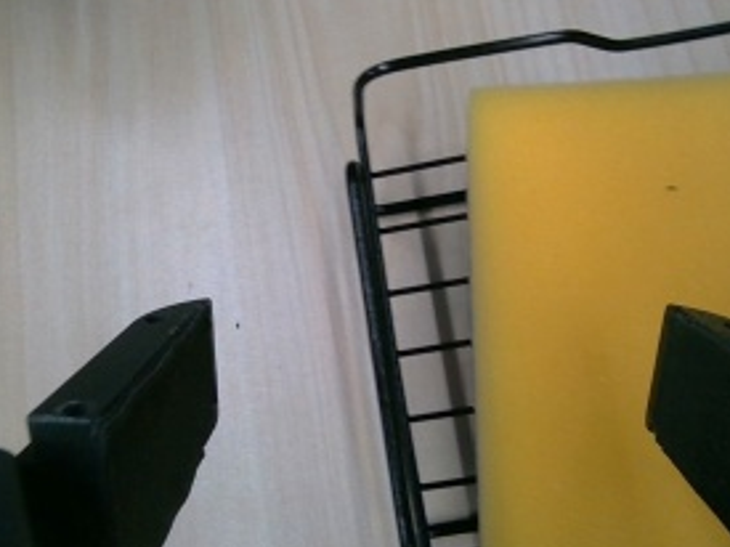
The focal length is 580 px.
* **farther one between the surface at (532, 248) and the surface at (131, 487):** surface at (532, 248)
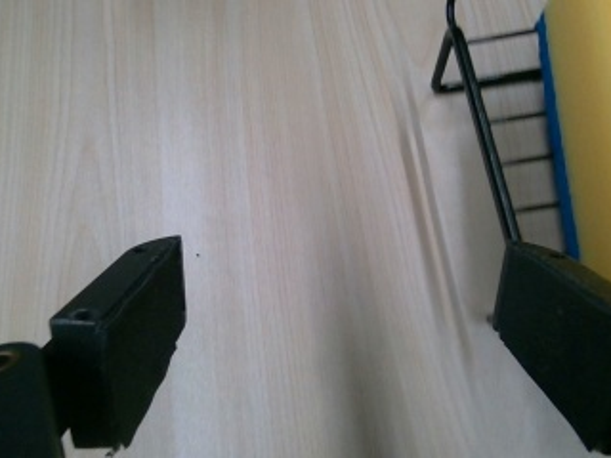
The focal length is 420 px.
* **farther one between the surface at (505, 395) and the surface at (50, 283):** surface at (50, 283)
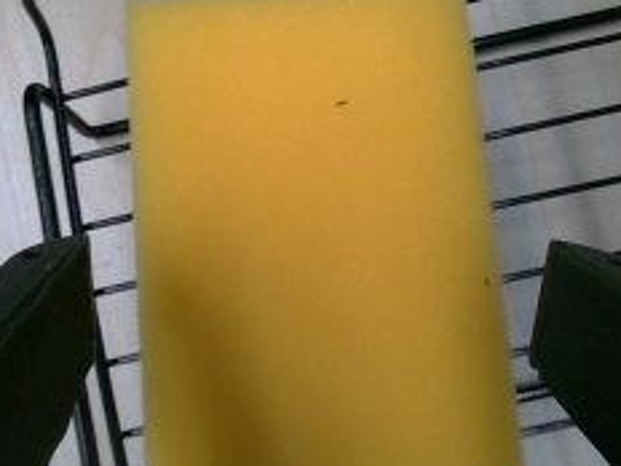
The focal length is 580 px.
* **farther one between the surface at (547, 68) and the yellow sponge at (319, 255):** surface at (547, 68)
